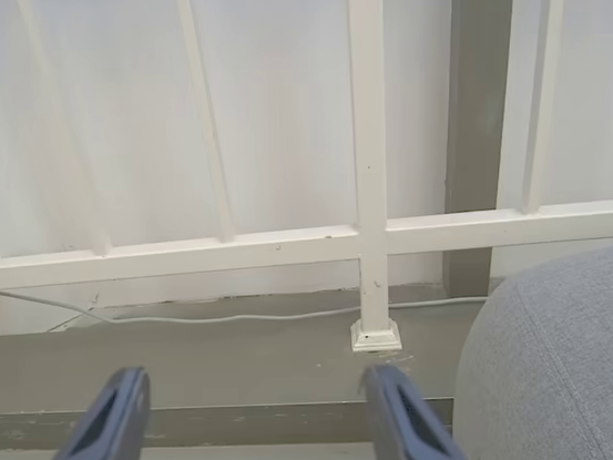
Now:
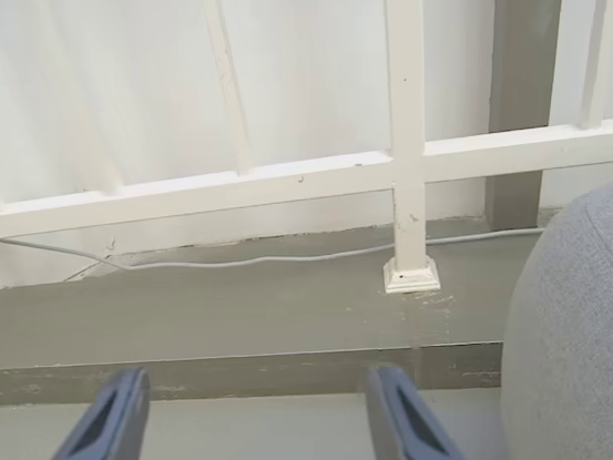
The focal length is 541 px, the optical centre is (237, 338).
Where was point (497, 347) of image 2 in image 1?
[449, 402]
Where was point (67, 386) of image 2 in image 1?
[48, 432]
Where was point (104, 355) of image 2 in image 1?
[88, 403]
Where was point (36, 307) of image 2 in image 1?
[21, 356]
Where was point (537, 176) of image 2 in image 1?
[487, 252]
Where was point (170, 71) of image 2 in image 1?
[159, 145]
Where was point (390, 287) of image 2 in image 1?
[357, 346]
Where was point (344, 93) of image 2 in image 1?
[316, 171]
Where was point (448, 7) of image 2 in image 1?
[408, 102]
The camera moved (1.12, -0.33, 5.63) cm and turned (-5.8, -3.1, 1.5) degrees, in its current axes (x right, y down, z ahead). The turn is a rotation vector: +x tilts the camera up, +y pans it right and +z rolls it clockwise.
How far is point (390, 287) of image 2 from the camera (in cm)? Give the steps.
Match in image 1: (357, 346)
Lens distortion: small
Without the rotation = (357, 346) rotated by (5.8, 3.1, -1.5) degrees = (388, 287)
Parallax in x = 388 − 390 = -2 px, too small to triangulate
Depth ≈ 75.4 cm
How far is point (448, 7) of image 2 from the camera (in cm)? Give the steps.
Match in image 1: (408, 102)
Lens distortion: too large to triangulate
Depth ≈ 75.6 cm
